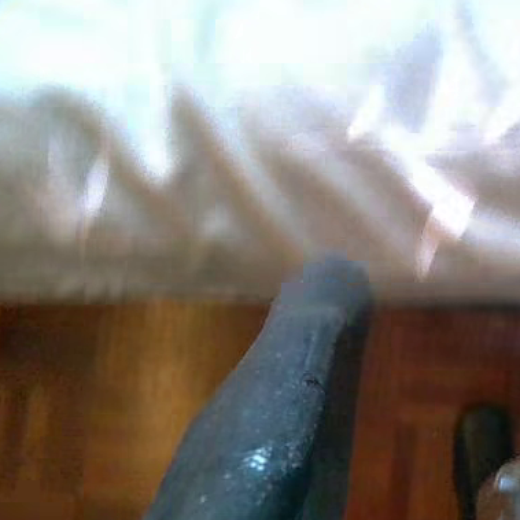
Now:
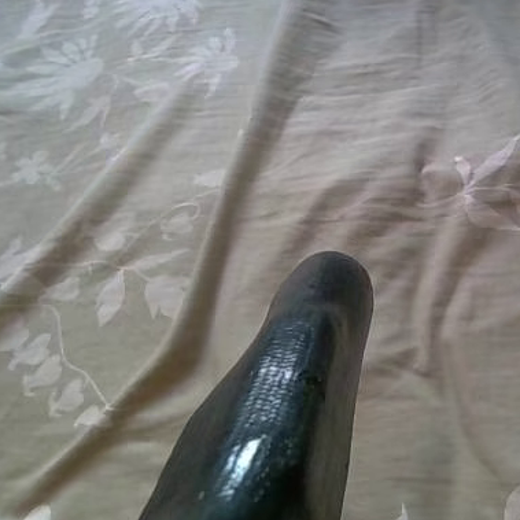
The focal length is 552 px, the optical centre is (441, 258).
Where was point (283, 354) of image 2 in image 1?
on the gripper
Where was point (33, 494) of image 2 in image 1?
out of view
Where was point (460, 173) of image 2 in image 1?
out of view
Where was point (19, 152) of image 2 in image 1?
out of view
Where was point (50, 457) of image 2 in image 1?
out of view
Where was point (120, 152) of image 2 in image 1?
out of view
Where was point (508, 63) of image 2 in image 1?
out of view
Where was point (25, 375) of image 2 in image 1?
out of view
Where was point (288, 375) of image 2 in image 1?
on the gripper
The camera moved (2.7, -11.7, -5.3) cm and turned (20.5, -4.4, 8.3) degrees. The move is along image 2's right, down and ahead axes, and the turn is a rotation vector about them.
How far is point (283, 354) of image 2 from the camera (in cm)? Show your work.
Match in image 1: it moves with the camera, so can't triangulate
Depth by eye ~ 6.7 cm
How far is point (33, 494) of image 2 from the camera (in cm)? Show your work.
Match in image 1: out of view, so can't triangulate
Depth by eye ~ 32.2 cm
